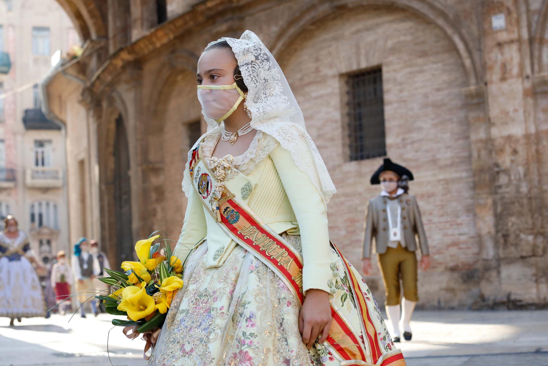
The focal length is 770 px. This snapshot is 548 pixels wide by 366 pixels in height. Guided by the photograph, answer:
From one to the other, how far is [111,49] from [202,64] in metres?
19.5

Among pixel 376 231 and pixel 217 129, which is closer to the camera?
pixel 217 129

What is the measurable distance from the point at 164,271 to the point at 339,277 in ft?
2.37

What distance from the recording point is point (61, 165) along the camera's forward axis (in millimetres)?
50000

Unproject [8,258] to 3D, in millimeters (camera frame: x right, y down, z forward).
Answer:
(-4598, 1309, 13383)

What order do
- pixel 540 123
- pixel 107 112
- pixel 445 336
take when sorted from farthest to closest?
pixel 107 112, pixel 540 123, pixel 445 336

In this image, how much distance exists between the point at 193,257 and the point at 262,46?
95 cm

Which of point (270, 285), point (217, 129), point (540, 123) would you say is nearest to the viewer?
point (270, 285)

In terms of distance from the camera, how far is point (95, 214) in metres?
23.4

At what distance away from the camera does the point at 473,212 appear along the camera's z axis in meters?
12.5

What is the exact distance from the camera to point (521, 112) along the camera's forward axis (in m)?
11.8

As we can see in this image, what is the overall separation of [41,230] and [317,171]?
47703mm

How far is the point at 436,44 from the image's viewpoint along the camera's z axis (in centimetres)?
1321

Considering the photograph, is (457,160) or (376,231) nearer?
(376,231)

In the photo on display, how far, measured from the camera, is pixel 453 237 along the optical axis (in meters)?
12.7

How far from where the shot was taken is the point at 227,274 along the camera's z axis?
301 centimetres

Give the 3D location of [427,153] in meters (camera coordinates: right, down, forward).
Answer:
(2.61, -0.50, 13.15)

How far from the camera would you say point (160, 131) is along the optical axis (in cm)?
1950

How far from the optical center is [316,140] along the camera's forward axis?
48.1 feet

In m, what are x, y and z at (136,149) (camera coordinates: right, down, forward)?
(-3.47, -0.85, 19.47)

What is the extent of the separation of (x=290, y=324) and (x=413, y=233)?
235 inches

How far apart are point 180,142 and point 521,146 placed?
365 inches

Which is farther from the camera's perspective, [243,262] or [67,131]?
[67,131]
